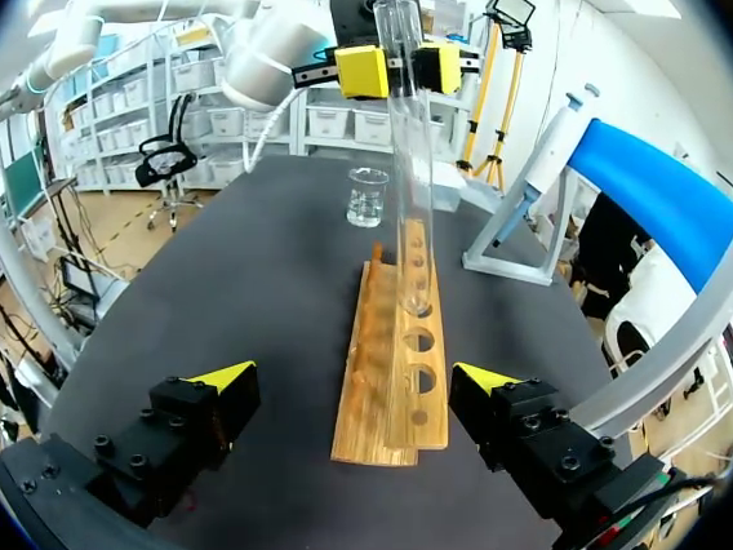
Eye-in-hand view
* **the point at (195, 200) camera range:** 1.9 m
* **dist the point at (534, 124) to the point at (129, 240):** 3.5 m
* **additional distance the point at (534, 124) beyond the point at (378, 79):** 1.7 m
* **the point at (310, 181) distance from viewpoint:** 0.6 m
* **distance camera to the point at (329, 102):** 1.7 m
